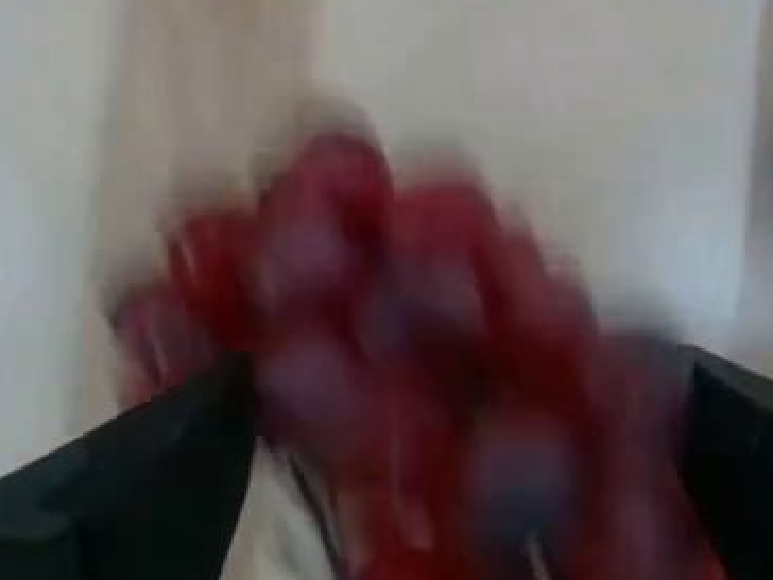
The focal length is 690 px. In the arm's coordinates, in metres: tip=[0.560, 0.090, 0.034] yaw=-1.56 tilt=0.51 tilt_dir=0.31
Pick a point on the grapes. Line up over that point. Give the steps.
Grapes: pixel (410, 404)
Spot straight below the gripper: (462, 379)
Gap right in the image: about -0.007 m
Gap up in the image: about -0.003 m
Image right, in the arm's axes = (cos(yaw), sin(yaw)) = (cos(-1.56), sin(-1.56)) = (0.011, -1.000)
Image up, in the arm's axes = (-sin(yaw), cos(yaw)) = (1.000, 0.011)
Move = gap right * image right + gap up * image up = -0.007 * (0.011, -1.000) + (-0.003) * (1.000, 0.011) = (-0.003, 0.007) m
Target = tip + move = (0.560, 0.090) + (-0.003, 0.007) = (0.557, 0.097) m
Length of the move = sqrt((-0.003)^2 + 0.007^2) = 0.008 m
Lined up before the move (within 0.02 m)? 0.008 < 0.02, so yes
